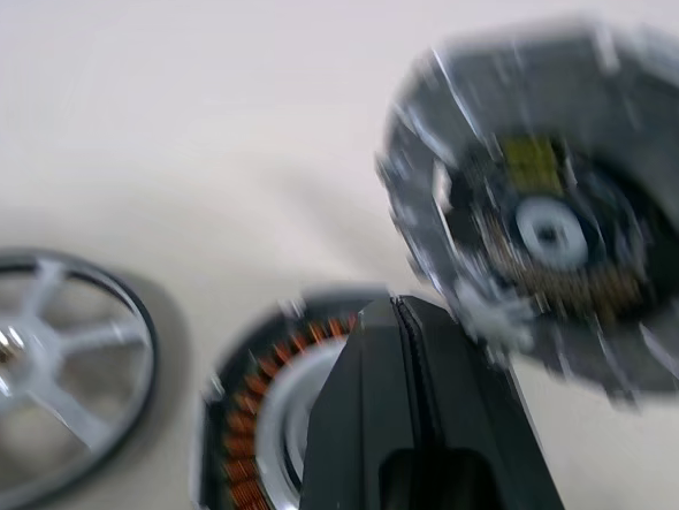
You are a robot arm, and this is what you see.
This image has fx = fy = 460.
> What's the z-distance of the surface at x=603, y=138 from the camera? I need it in m.
Roughly 0.081 m.
> What's the z-distance of the surface at x=327, y=286 from the camera? I need it in m.
Roughly 0.173 m.
> What's the z-distance of the surface at x=616, y=374 from the camera? I need it in m.
Roughly 0.102 m.
> What's the z-distance of the surface at x=162, y=316 from the camera? I need it in m.
Roughly 0.165 m.
> What's the z-distance of the surface at x=321, y=301 from the camera? I need it in m.
Roughly 0.149 m.
> What's the z-distance of the surface at x=154, y=433 from the camera? I need it in m.
Roughly 0.143 m.
